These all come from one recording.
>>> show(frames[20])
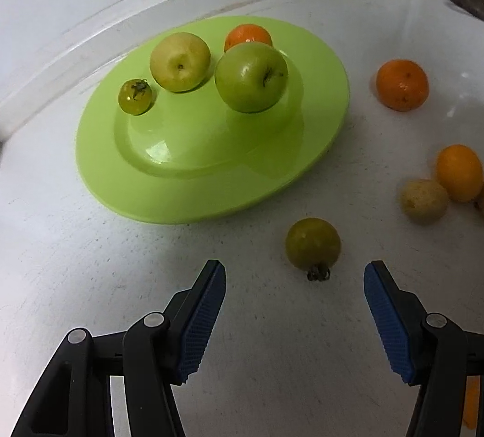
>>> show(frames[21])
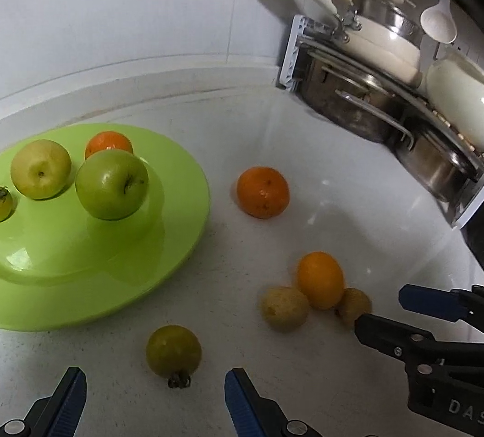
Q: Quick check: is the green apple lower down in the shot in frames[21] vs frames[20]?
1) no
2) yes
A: 2
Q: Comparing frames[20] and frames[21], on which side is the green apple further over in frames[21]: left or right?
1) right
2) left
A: 2
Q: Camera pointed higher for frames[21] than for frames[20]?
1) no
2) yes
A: 2
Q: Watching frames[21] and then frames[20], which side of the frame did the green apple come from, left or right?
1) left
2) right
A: 1
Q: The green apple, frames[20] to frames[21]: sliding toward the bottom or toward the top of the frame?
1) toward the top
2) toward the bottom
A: 2
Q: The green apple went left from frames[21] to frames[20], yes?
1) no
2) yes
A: 1
